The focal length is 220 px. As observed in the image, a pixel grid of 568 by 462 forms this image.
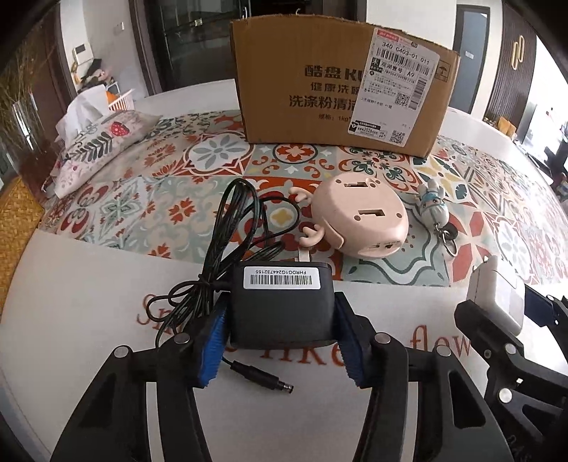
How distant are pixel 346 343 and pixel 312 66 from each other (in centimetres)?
21.9

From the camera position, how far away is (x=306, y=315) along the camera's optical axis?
0.097 m

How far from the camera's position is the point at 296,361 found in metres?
0.112

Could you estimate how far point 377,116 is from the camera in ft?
0.621

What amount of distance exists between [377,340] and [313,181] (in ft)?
0.519

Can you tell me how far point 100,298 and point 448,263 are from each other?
295mm

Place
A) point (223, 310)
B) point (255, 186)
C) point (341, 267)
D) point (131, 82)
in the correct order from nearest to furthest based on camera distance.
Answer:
point (223, 310)
point (341, 267)
point (255, 186)
point (131, 82)

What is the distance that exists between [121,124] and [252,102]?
249mm

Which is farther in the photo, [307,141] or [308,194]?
[307,141]

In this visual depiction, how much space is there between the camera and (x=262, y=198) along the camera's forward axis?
186 mm

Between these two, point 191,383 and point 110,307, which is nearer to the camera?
point 191,383

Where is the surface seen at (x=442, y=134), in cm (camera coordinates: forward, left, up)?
(28.5, -29.7, 19.9)

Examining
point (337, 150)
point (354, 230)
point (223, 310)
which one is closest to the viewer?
point (223, 310)

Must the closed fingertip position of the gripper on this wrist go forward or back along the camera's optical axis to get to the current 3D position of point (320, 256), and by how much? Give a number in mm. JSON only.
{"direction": "forward", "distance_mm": 21}

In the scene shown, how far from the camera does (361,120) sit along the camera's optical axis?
0.647ft

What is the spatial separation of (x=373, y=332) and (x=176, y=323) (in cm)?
11.0

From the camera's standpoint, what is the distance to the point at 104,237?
0.172 meters

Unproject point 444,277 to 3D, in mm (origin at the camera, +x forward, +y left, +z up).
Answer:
(134, -127, -28)

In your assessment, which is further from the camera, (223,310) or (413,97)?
(413,97)

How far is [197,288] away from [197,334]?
3.9 centimetres

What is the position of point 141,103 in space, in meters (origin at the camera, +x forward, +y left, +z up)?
(0.495, 0.455, 0.449)

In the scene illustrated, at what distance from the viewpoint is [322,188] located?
0.456ft

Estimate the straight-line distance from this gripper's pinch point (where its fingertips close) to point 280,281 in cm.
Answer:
3.0

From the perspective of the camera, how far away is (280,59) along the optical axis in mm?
151

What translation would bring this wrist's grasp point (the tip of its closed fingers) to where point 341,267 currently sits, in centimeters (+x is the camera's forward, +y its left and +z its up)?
(1.5, -4.2, 1.7)

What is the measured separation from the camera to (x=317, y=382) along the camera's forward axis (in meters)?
0.104

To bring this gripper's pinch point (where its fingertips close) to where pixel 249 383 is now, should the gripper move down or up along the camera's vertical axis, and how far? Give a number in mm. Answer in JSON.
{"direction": "down", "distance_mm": 46}
